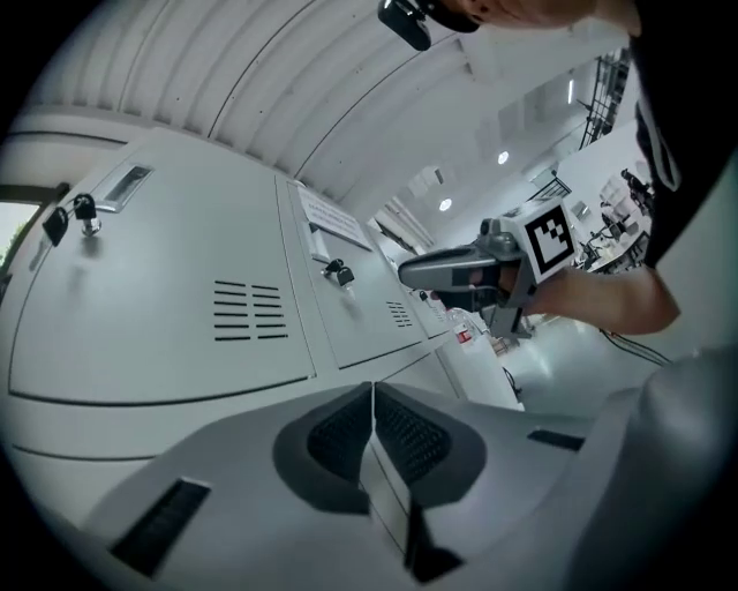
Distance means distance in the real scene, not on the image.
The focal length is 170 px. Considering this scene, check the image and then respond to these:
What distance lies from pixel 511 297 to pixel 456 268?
66 millimetres

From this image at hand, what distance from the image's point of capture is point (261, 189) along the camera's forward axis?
256 millimetres

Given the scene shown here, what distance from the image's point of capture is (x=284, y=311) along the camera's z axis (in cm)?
17.3

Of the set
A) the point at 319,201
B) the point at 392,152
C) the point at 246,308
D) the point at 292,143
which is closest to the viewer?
the point at 246,308

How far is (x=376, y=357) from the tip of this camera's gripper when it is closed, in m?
0.133

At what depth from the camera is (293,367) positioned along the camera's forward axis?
0.476 feet

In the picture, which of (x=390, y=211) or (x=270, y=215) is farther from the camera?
(x=390, y=211)

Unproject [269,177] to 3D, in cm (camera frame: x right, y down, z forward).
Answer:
(-21.5, -25.1, 30.0)

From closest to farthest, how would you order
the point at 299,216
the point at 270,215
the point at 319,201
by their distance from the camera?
1. the point at 270,215
2. the point at 299,216
3. the point at 319,201

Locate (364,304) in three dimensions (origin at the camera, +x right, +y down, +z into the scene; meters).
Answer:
(-0.008, 0.016, 0.294)

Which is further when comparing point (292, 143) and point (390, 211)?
point (390, 211)

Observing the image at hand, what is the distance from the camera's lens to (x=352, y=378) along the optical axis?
0.185 metres

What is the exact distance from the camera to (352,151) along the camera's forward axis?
1.220 metres

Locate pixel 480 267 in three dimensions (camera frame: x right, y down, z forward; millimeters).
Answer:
(113, -28, 160)

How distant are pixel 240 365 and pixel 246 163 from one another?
0.392m

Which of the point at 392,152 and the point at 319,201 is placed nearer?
the point at 319,201

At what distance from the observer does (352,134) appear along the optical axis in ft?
3.575

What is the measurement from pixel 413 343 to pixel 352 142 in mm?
1578

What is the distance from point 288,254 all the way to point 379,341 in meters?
0.184

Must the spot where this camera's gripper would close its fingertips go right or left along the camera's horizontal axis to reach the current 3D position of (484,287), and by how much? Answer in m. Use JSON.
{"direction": "right", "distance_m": 0.117}

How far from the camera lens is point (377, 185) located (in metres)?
1.373

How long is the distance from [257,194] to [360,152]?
1.454 m

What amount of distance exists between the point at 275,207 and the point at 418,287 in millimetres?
269

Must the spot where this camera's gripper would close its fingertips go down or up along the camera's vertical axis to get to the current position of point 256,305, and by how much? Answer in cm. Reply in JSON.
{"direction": "up", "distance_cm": 4.3}

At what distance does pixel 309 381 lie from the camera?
0.485 feet

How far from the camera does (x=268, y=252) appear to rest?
0.199m

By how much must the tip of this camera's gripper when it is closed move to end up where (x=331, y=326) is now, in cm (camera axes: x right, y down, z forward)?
(-5.5, -1.4, 10.1)
